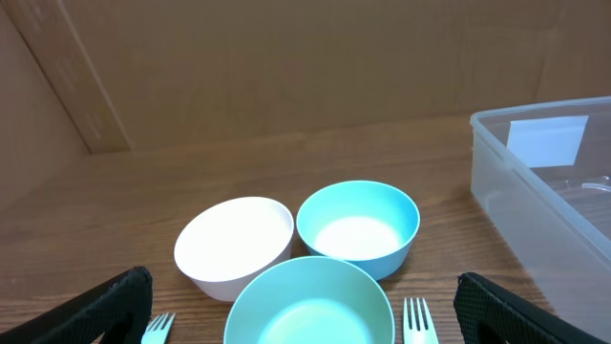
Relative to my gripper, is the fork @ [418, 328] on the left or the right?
Right
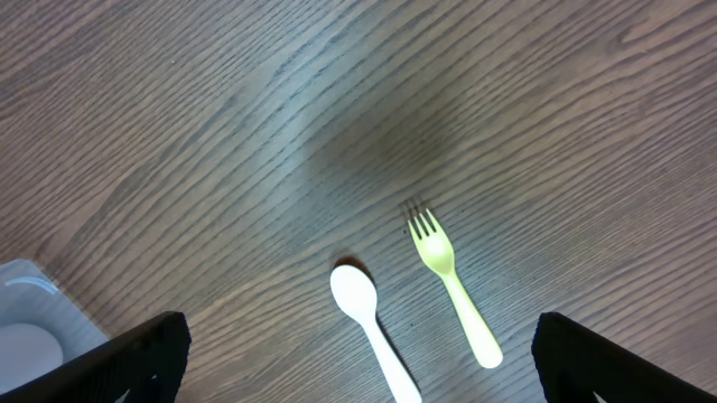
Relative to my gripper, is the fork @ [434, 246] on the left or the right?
Right
